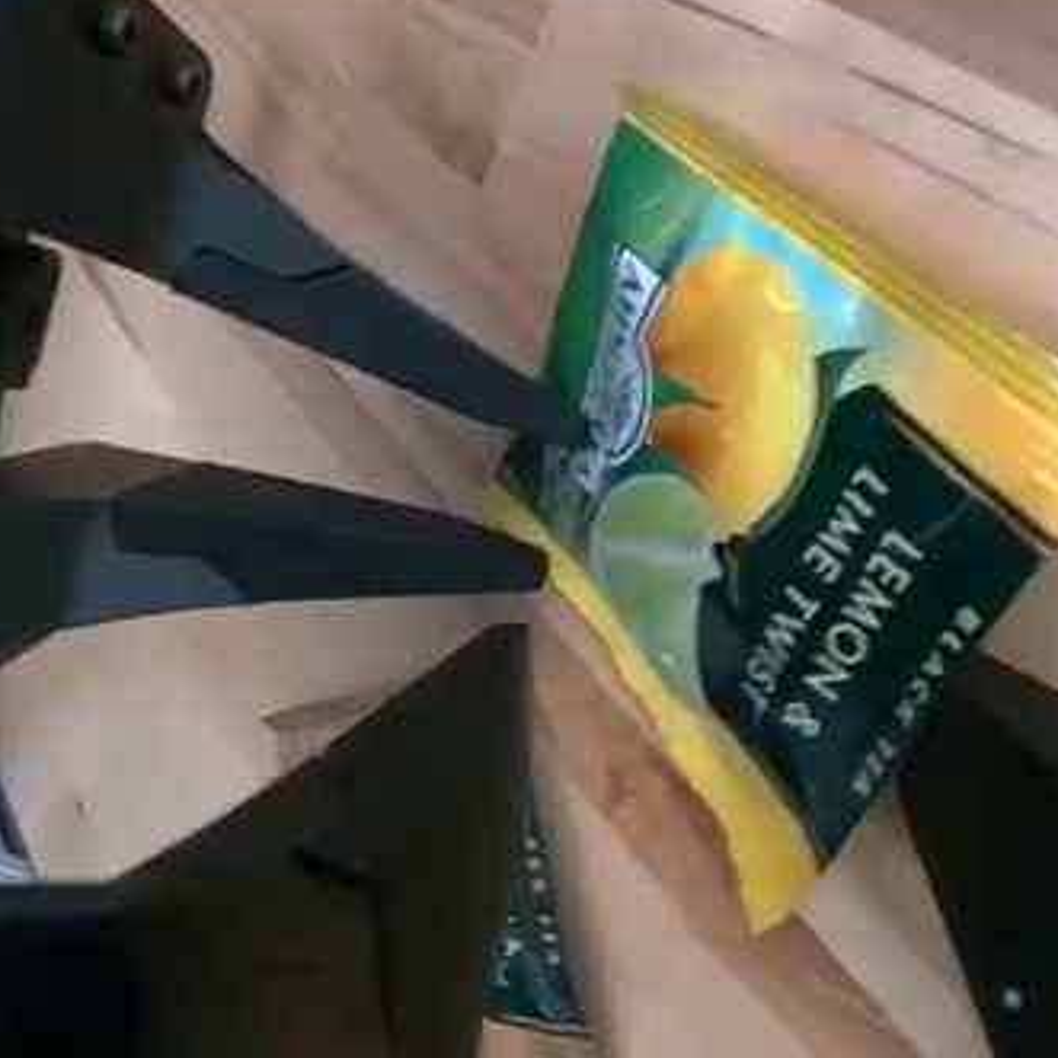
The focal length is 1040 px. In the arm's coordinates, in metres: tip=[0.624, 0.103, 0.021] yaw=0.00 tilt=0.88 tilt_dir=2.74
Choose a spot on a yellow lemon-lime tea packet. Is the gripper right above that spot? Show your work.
Yellow lemon-lime tea packet: at (848, 455)
Where the gripper would land: (777, 647)
Error right in the image ≈ 0.008 m
Error up in the image ≈ 0.022 m
Image right, in the arm's axes = (cos(yaw), sin(yaw)) = (cos(0.00), sin(0.00)) = (1.000, 0.000)
Image up, in the arm's axes = (-sin(yaw), cos(yaw)) = (0.000, 1.000)
Move = error right · image right + error up · image up = 0.008 · (1.000, 0.000) + 0.022 · (0.000, 1.000) = (0.008, 0.022) m
New position = tip + move = (0.624, 0.103) + (0.008, 0.022) = (0.632, 0.125) m
Length of the move = √(0.008² + 0.022²) = 0.023 m
Lined up (within 0.02 m)? 0.023 ≥ 0.02, so no
